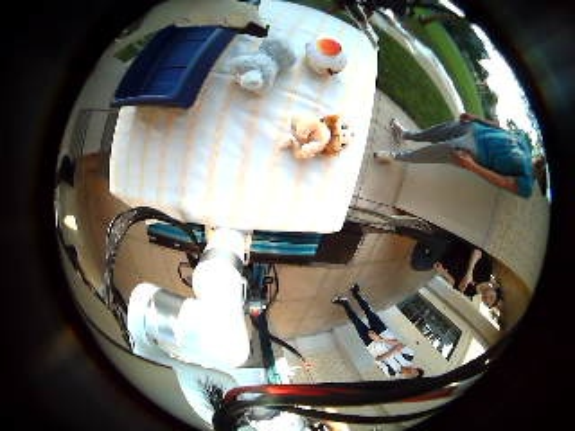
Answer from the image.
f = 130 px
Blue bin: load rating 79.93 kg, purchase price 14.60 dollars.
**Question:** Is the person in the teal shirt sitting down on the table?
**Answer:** No, the person in the teal shirt is standing beside the table.

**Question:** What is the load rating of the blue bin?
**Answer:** 79.93 kg

**Question:** Say whether the spot at (x=270, y=223) is located less than 61 cm from the camera that shot this. Reply YES or NO.
**Answer:** YES

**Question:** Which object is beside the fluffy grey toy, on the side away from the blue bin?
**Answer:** A round white object with an orange-red patch is next to the fluffy grey toy.

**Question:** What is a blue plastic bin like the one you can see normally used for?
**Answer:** It is normally used for holding or storing things.

